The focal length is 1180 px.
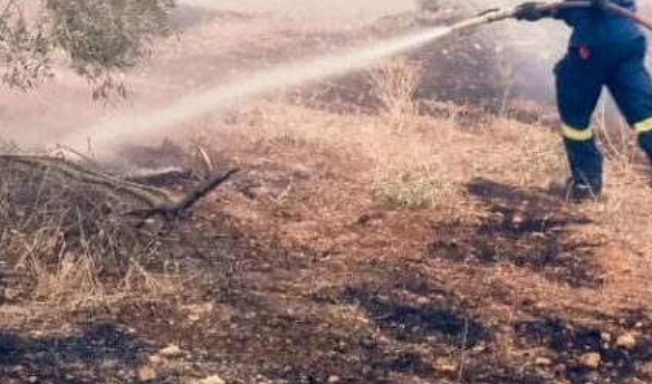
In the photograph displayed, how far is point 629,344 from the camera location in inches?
220

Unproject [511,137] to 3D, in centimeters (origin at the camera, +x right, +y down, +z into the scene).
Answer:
(175, -51, 1108)

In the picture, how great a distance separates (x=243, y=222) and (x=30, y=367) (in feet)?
8.87

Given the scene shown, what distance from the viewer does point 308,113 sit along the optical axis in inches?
450

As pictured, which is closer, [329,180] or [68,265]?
[68,265]

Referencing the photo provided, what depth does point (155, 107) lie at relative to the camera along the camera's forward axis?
37.4 ft

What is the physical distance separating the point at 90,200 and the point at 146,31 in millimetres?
1662

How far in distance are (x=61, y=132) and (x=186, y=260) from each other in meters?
3.87

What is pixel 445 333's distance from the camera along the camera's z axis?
563 centimetres

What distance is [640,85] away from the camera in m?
7.67

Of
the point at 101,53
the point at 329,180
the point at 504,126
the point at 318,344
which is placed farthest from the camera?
the point at 504,126

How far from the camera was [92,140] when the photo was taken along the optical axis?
9567mm

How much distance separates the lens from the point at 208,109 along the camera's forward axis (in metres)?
11.1

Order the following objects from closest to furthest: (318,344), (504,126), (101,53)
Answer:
(318,344)
(101,53)
(504,126)

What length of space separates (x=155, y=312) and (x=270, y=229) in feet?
5.83

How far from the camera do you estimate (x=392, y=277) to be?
6.40 meters

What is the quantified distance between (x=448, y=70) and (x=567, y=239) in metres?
8.25

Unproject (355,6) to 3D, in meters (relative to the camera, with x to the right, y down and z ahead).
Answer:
(0.59, -3.70, 23.83)

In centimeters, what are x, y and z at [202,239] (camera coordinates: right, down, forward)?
(-71, 27, 673)

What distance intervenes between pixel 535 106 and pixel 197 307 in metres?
8.56

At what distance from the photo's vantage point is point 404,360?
17.2ft

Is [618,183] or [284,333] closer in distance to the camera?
[284,333]
